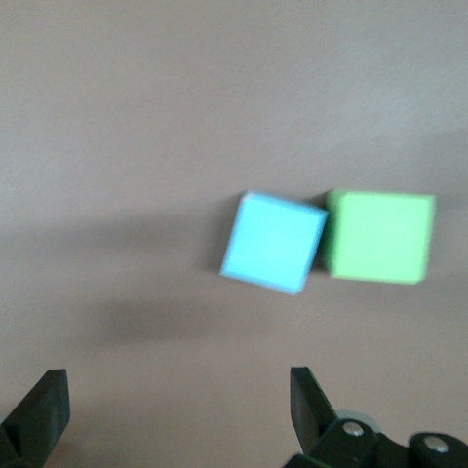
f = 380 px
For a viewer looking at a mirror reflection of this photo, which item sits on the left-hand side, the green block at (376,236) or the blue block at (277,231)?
The green block
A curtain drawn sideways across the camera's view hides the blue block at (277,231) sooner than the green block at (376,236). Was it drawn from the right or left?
Left
